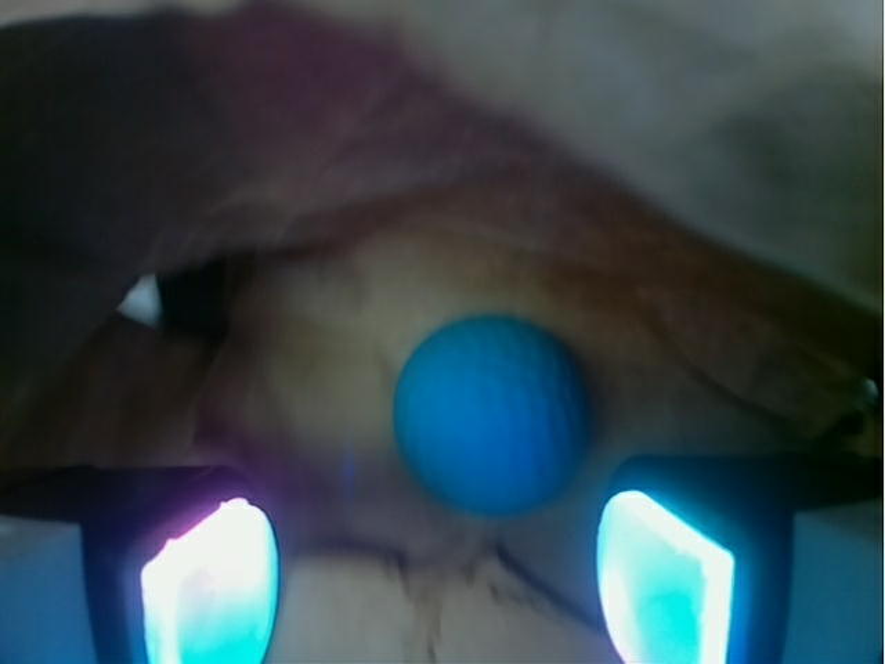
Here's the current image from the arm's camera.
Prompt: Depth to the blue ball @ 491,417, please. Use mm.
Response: 87

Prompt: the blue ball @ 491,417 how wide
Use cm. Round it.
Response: 4

